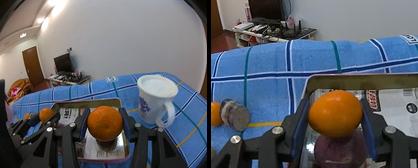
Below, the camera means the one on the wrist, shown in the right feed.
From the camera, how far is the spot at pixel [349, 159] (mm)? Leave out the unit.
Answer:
102
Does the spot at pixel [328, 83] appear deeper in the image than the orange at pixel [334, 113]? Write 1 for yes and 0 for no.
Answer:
1
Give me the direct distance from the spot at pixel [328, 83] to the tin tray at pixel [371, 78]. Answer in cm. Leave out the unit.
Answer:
5.8
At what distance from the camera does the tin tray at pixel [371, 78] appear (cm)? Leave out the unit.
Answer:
18.5
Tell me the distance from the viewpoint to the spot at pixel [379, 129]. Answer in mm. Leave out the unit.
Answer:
78
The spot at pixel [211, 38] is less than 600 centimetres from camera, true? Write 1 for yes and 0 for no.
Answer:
1
